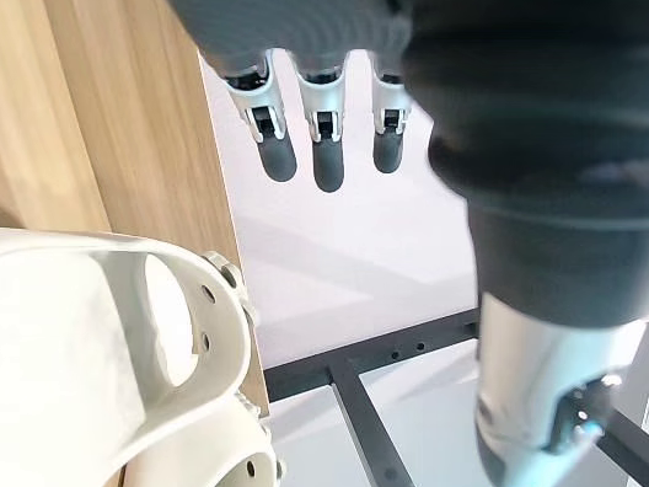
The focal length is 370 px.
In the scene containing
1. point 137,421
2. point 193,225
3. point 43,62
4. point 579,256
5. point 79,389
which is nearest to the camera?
point 579,256

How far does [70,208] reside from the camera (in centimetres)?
18.8

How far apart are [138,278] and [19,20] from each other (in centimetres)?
13.0

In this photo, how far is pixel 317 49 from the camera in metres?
0.082

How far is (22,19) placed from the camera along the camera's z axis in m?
0.174

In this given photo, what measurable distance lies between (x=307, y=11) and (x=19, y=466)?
11.5 centimetres

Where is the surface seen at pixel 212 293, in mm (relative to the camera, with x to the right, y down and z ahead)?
(-52, 23, 175)

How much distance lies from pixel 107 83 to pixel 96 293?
0.465ft

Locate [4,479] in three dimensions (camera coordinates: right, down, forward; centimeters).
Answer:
(-6.8, 5.0, 8.2)

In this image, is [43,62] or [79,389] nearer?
[79,389]

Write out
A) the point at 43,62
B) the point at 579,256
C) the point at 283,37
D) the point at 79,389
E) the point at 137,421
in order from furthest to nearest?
the point at 43,62 > the point at 137,421 > the point at 79,389 > the point at 283,37 > the point at 579,256

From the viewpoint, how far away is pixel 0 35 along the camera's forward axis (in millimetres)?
155

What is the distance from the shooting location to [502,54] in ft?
0.148

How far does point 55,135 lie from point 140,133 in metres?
0.046

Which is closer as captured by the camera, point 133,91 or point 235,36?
point 235,36

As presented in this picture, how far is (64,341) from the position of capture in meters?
0.109

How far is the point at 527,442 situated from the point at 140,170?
9.35 inches

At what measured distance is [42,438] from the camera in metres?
0.095

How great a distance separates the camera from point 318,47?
8.1 cm

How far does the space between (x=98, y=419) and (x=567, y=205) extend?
137 mm

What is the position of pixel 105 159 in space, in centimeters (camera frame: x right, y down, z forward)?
(-12.7, -4.9, 22.3)

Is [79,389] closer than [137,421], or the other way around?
[79,389]

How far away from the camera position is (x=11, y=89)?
0.516ft
